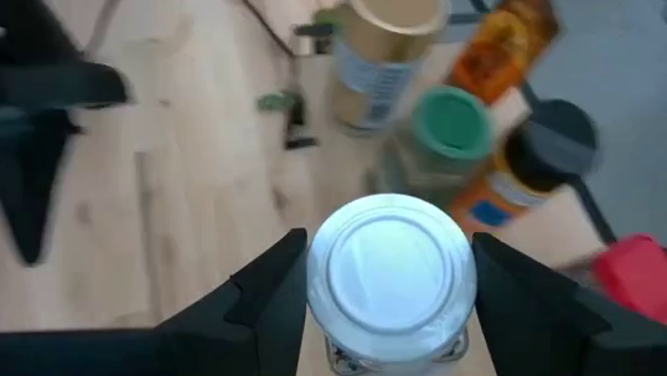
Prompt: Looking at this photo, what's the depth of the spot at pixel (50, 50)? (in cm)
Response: The depth is 38.3 cm.

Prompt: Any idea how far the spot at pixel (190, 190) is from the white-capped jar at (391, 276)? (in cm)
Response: I'd say 36.7 cm.

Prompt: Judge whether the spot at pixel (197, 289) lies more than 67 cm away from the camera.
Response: No.

